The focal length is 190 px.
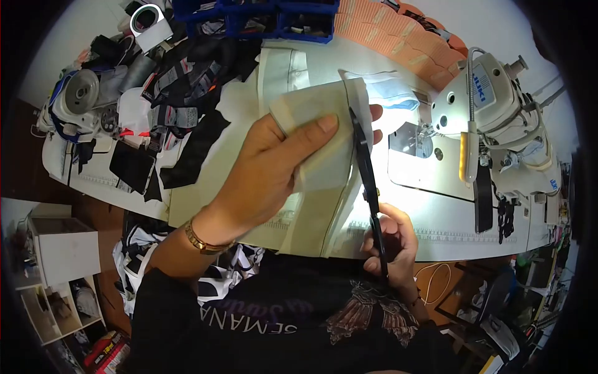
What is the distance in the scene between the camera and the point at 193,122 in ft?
0.916

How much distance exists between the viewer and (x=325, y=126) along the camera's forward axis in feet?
0.410

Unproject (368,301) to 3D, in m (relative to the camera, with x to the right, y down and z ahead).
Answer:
(0.096, 0.133, 0.199)

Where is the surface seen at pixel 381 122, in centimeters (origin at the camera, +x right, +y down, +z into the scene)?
(14.9, -12.0, 27.5)

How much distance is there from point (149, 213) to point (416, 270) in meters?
1.261

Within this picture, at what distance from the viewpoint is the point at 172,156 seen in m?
0.286

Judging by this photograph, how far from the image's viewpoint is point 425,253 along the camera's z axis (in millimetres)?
263

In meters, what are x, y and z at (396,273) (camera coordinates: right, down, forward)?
(0.123, 0.092, 0.187)

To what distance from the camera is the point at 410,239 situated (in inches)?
7.55

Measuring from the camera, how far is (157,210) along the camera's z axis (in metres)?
0.283

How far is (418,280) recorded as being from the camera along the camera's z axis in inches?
35.07

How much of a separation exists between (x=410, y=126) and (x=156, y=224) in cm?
70.7

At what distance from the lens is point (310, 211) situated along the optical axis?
23.5cm

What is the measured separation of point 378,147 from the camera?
0.913 feet

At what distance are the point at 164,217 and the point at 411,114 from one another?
1.581 ft
